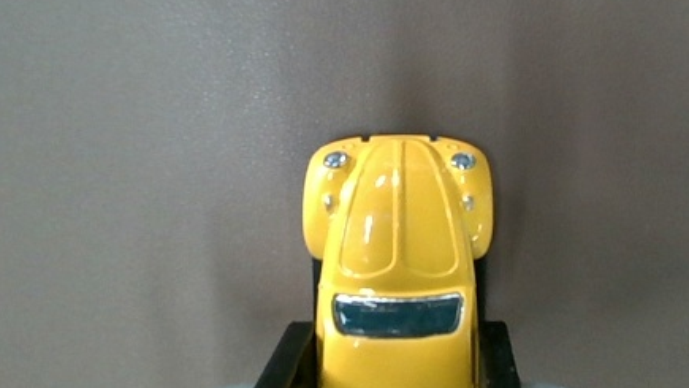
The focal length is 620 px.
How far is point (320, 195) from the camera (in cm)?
14.7
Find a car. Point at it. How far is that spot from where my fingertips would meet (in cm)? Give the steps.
Where the fingertips would meet: pixel (395, 354), depth: about 16.4 cm
Car: pixel (395, 203), depth: about 14.4 cm
Ahead = object depth - fingertip depth = 14.4 - 16.4 = -2.0 cm
Right of the fingertips: about 0.1 cm
Down from the fingertips: about -4.3 cm
Distance = sqrt(ahead^2 + right^2 + down^2) = sqrt((-2.0)^2 + 0.1^2 + (-4.3)^2) = 4.7 cm
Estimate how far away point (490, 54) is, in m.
0.163
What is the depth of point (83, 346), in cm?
16.6
